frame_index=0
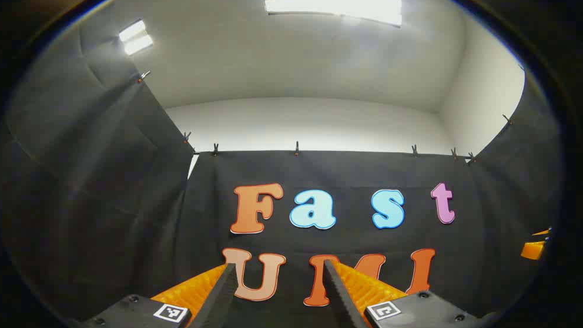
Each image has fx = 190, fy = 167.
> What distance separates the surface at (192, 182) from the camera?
0.954 metres.
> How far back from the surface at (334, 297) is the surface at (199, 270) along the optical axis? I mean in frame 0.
0.597 metres.
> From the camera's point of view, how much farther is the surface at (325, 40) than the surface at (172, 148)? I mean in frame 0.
0.382 metres.
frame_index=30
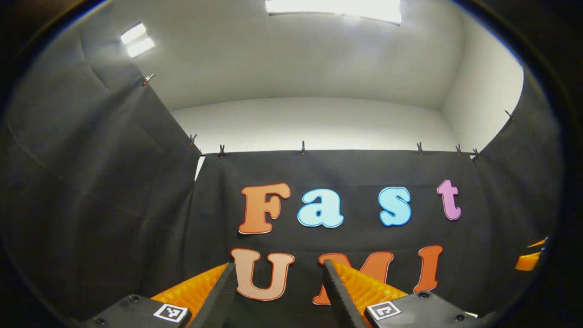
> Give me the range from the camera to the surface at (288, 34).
1.281 metres.
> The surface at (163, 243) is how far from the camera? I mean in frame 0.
0.647 metres.
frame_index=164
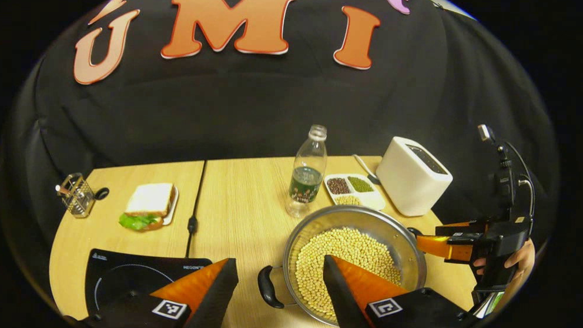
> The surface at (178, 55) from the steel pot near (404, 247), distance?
0.720 metres.
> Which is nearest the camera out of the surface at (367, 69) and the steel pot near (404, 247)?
The steel pot near (404, 247).
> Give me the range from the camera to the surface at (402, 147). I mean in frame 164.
0.436 metres.
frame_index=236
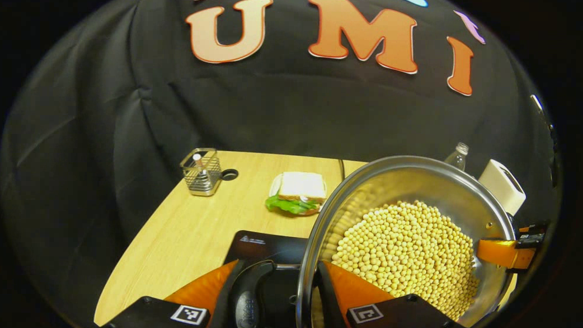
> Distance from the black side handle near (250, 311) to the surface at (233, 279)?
0.030 metres.
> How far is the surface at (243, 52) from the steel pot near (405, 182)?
0.572 metres.
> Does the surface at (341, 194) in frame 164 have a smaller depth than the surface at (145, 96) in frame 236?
Yep.
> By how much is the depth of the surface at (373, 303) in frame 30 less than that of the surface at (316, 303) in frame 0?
0.501 metres.
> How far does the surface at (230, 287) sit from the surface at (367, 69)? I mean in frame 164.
0.645 metres.
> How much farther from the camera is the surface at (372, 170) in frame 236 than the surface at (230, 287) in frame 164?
0.056 metres.
